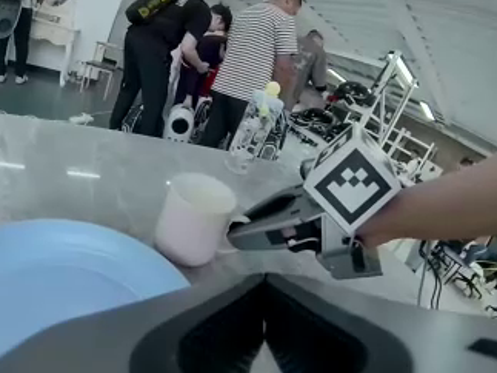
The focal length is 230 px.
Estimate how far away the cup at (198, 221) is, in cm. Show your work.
True span ≈ 7.4 cm
Edge pixels: (162, 210), (224, 229)
Span in the image = √((224 - 162)² + (229 - 210)²) = 65 px
Depth = focal length × true span / span in the image = 230 × 7.4 / 65 = 26.2 cm
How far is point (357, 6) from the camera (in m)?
2.910
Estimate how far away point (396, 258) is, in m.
0.536
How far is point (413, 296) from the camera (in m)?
0.404
